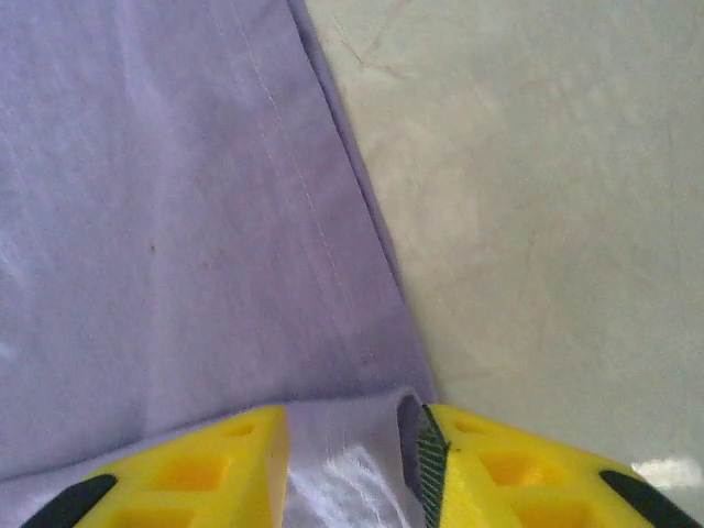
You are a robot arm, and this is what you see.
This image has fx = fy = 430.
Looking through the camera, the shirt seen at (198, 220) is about 146 mm away.
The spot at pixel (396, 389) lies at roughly 129 mm from the camera.
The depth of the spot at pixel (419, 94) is 114 mm.
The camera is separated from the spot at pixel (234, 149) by 136 mm.
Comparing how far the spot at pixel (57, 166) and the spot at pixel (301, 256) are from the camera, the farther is the spot at pixel (57, 166).
